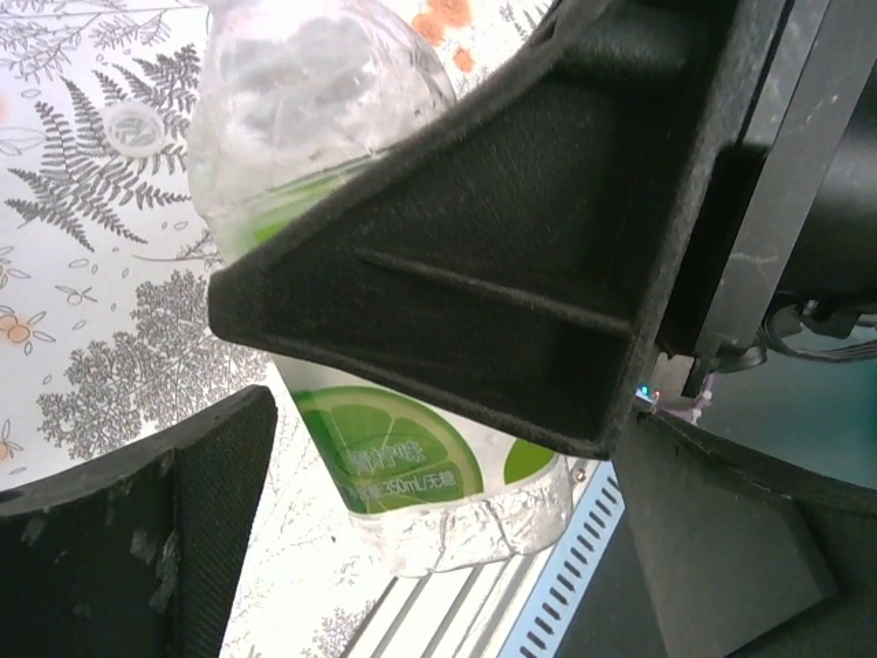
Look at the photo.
<question>Write the position of the broad black wedge relative to the camera as x, y, z, in centimeters, using the axes x right, y up, z backward.</question>
<answer>[1.5, 1.4, -8.9]</answer>
